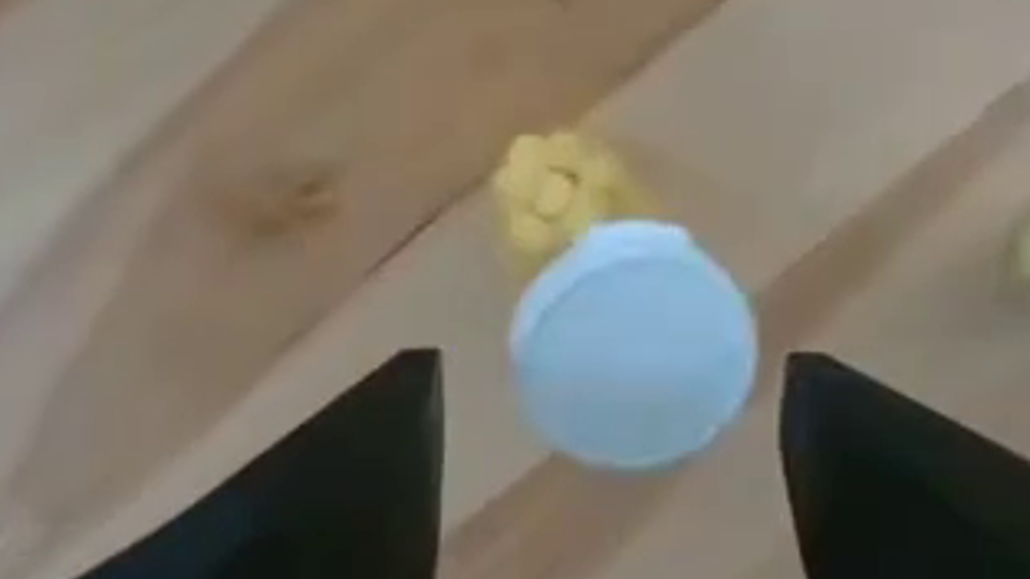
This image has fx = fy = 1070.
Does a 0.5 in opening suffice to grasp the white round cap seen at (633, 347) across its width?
no
